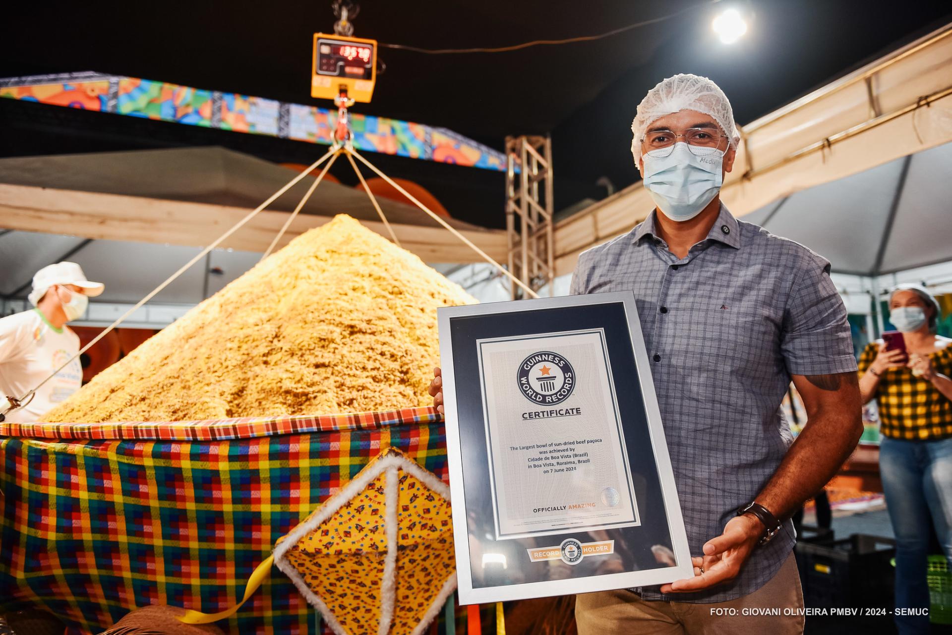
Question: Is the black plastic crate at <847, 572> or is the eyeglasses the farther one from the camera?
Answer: The black plastic crate

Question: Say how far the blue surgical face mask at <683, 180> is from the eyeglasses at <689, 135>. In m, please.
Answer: 0.09m

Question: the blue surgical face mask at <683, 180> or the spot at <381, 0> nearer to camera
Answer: The blue surgical face mask at <683, 180>

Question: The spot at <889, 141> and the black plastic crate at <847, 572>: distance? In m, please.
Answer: 1.81m

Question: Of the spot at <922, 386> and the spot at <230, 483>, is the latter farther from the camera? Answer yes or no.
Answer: No

